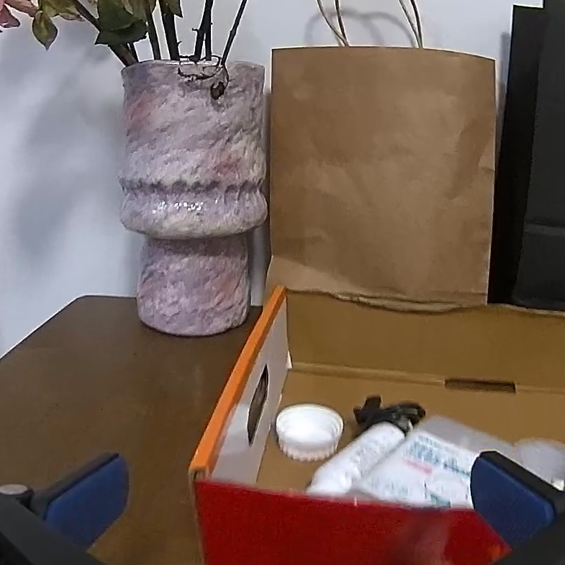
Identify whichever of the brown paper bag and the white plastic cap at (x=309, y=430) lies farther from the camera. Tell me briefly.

The brown paper bag sits farther back.

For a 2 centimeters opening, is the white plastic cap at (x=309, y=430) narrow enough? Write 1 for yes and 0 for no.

0

